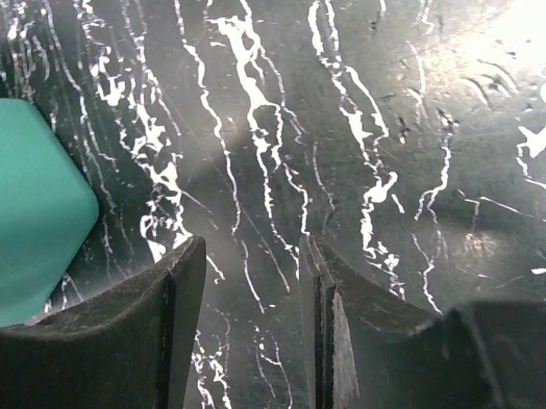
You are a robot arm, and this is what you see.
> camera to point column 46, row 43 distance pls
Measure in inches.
The camera is 14.1 inches from point column 46, row 43.
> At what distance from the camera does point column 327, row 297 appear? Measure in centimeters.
9.1 centimeters from the camera.
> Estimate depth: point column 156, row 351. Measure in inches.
It's about 3.5 inches away.
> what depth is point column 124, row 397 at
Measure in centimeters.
It's 7.0 centimeters away.
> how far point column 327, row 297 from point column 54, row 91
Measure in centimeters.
Approximately 36.6 centimeters.
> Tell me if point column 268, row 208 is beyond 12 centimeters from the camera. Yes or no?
yes
